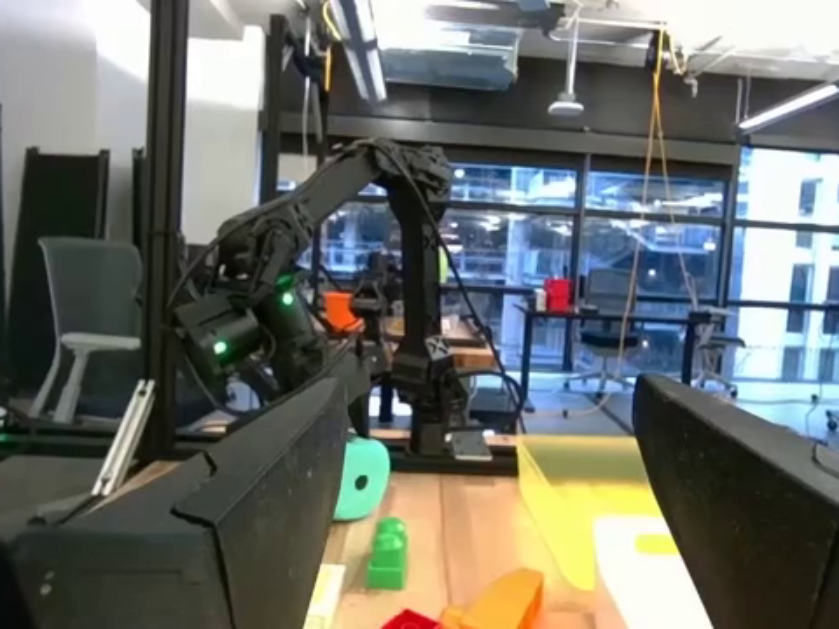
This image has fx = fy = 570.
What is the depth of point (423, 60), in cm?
382.8
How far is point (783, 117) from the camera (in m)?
4.30
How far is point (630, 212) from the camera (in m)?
4.33
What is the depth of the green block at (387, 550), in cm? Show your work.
Actual size: about 6.0 cm
Opposite edges: (385, 587), (390, 517)
Apparent size = sqrt((390 - 385)^2 + (587 - 517)^2) = 70 px
Distance = focal length * actual size / apparent size = 570 * 6.0 / 70 = 48.9 cm
